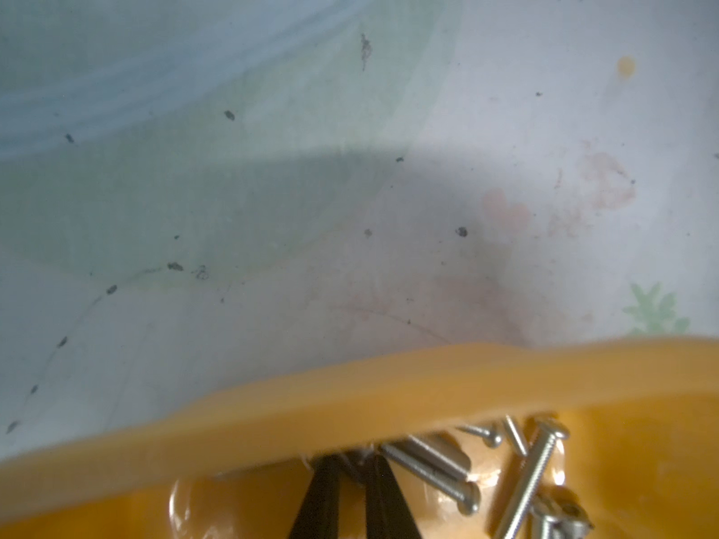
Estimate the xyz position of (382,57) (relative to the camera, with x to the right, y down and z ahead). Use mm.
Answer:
(7, -60, 96)

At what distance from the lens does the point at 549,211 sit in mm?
98

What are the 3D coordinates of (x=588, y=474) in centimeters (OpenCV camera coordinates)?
(7.0, 5.9, 9.1)

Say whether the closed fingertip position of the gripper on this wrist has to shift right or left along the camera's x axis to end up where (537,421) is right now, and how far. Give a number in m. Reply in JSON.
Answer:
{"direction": "right", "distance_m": 0.057}

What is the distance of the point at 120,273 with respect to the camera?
91mm

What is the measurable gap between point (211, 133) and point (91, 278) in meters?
0.055

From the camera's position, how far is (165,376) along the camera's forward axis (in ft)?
0.297

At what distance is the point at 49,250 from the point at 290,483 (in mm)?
99

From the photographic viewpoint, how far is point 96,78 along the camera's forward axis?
0.091 meters

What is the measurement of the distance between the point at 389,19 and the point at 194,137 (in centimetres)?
6.8

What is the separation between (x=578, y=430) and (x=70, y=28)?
19.0cm

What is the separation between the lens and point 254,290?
93 millimetres

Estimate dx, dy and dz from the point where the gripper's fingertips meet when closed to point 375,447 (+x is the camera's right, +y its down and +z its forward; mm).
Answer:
(7, -6, -3)

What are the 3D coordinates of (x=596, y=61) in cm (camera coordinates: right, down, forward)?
(7.4, -6.0, 10.0)

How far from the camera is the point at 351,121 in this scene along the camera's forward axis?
9.5cm

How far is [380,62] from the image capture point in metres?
0.096

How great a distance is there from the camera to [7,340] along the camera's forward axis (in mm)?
88

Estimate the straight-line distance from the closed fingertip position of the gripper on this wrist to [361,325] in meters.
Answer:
0.040

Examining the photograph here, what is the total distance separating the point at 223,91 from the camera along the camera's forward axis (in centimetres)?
9.3

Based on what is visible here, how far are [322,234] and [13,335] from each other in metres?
0.098

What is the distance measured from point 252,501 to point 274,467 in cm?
1.2
